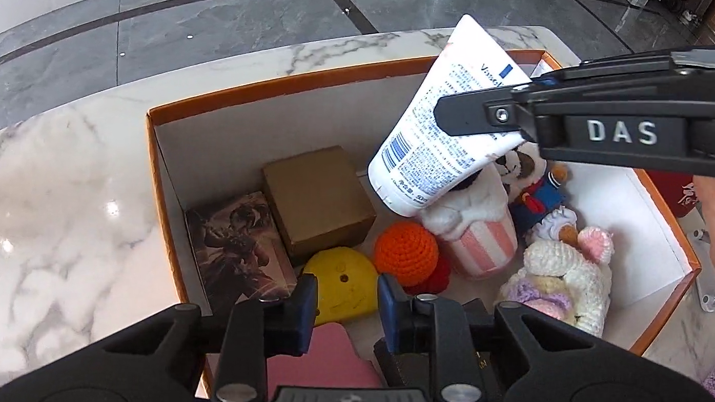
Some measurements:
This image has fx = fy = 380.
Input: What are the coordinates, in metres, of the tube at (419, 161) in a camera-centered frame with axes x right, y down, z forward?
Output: 0.035, -0.015, 0.190
